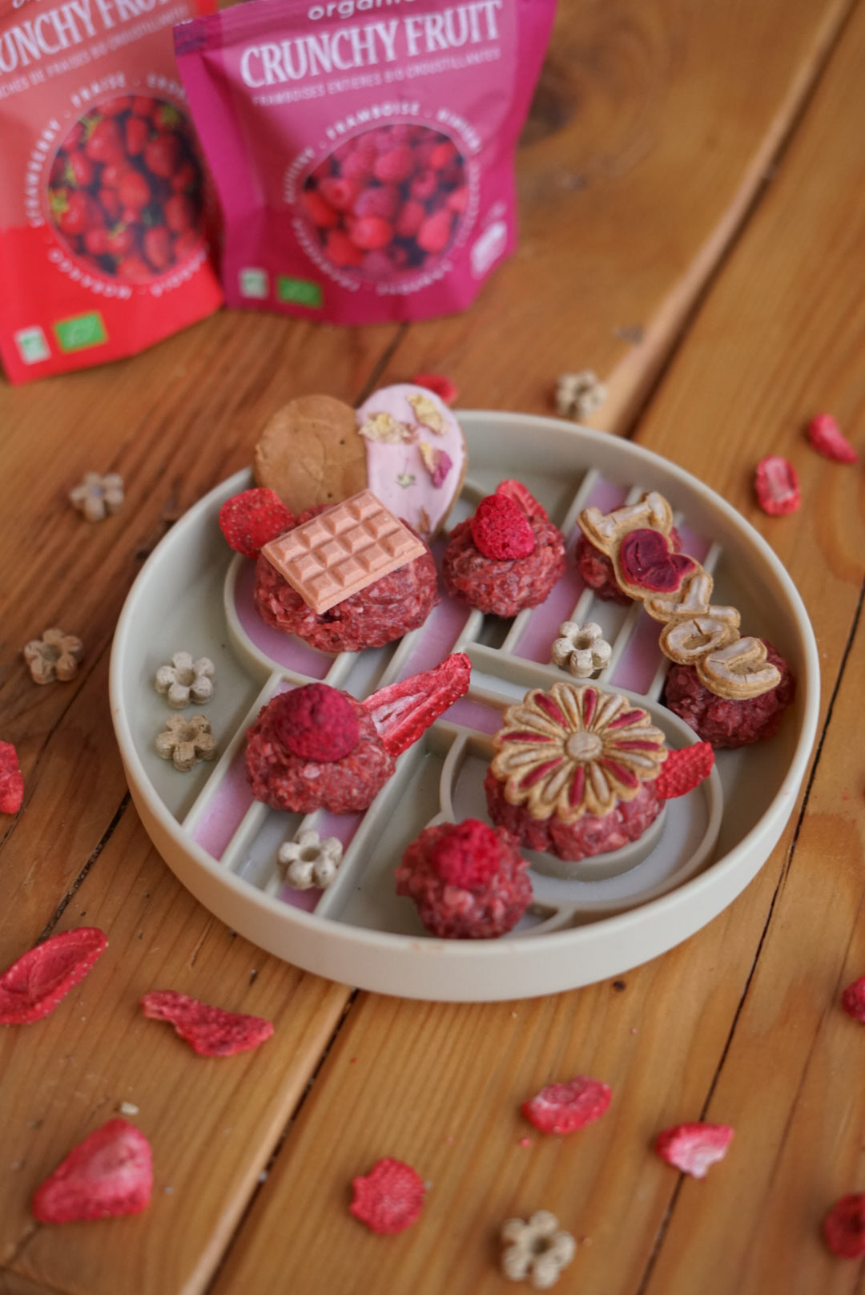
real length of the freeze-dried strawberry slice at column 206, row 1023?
Approx. 3.4 cm

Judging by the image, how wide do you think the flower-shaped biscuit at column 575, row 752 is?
Approx. 4.6 cm

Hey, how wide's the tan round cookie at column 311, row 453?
Approx. 3.5 cm

